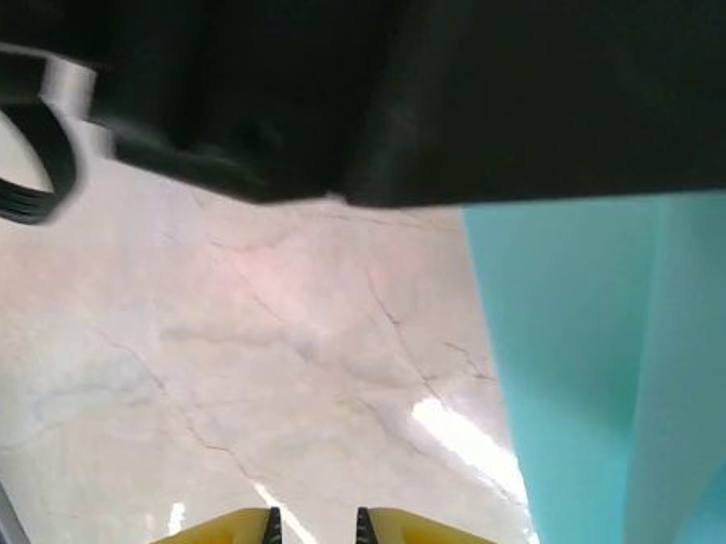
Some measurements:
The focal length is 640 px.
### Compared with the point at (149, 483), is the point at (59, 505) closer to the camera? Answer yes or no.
No

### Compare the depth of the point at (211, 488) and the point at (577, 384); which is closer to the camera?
The point at (577, 384)

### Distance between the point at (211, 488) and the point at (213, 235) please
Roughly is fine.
Approximately 8 centimeters

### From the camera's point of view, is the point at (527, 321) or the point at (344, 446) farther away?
The point at (344, 446)

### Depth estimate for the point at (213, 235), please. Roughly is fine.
Approximately 20 centimeters

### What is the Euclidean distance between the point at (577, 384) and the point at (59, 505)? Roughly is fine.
Approximately 26 centimeters

